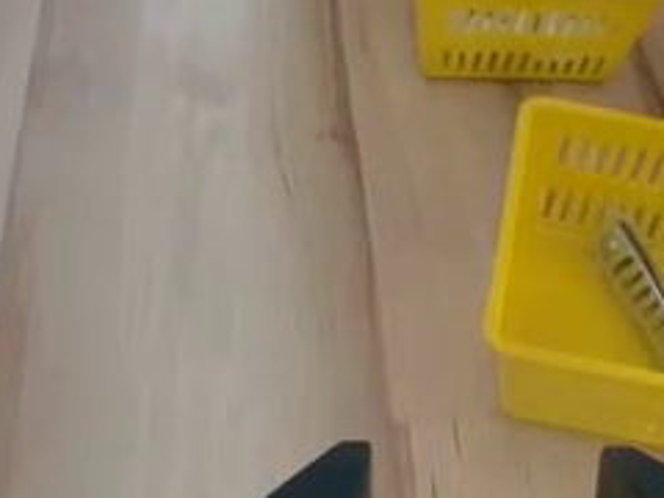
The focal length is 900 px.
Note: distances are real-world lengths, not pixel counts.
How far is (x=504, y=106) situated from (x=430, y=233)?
0.277 ft

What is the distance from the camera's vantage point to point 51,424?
0.302m

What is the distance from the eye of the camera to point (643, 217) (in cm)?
34.3

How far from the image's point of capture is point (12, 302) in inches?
13.10

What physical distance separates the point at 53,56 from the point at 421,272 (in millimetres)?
195

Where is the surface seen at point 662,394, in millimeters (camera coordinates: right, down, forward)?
(100, 44, 261)

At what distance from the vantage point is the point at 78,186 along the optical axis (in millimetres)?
368

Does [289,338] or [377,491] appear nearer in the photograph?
[377,491]

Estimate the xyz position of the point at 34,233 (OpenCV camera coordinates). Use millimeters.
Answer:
(-111, -5, 353)

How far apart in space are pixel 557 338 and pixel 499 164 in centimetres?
9.1

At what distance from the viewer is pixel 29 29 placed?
428 mm

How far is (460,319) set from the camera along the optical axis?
332 millimetres

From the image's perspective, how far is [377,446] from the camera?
0.298 meters

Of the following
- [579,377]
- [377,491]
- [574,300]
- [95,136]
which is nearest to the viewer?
[579,377]

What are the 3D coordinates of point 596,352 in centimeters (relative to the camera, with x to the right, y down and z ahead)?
(9.7, 3.8, 32.0)

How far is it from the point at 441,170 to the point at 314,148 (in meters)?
0.054

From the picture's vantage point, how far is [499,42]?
1.289 feet

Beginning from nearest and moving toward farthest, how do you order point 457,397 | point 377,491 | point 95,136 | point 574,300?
point 377,491 → point 457,397 → point 574,300 → point 95,136

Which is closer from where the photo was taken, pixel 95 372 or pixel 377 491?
pixel 377 491

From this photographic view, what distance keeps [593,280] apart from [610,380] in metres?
0.092

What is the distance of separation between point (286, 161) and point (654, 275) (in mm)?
155

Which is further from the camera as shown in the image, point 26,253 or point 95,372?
point 26,253

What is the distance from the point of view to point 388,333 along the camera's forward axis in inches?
12.86
